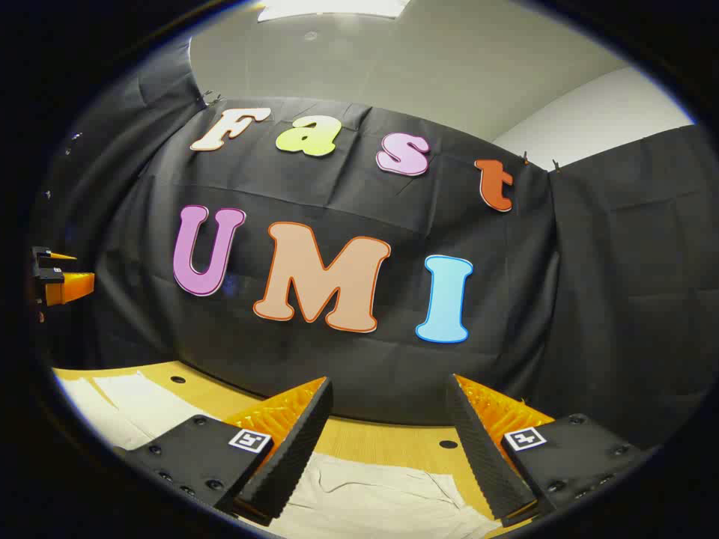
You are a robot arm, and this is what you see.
what is distance of the spot at pixel (540, 174) to the camera
Measure in cm. -> 94.7 centimeters
what is distance of the spot at pixel (324, 144) to the camera
Measure in cm. -> 77.6 centimeters
what is distance of the spot at pixel (468, 263) to the camera
Measure in cm. -> 72.8 centimeters
what is distance of the spot at pixel (222, 221) to the camera
Measure in cm. -> 65.3 centimeters
